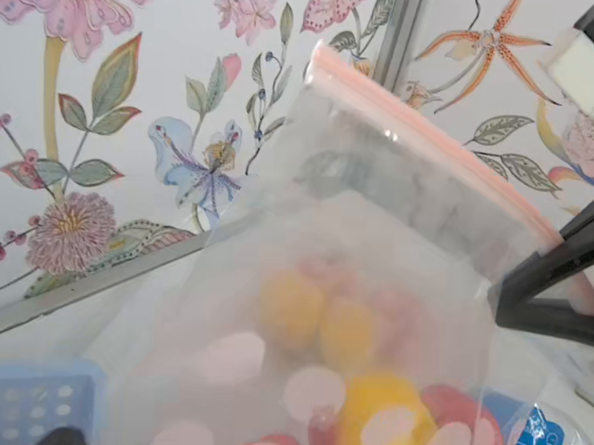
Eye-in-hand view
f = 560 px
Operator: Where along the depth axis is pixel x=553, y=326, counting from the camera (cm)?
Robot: 24.0 cm
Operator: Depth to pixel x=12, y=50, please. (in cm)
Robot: 46.4 cm
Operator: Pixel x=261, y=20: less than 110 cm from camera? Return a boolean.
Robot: true
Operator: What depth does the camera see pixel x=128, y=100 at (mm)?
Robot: 571 mm
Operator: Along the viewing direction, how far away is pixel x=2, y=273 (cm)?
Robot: 56.1 cm
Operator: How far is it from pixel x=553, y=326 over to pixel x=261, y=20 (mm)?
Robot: 500 mm
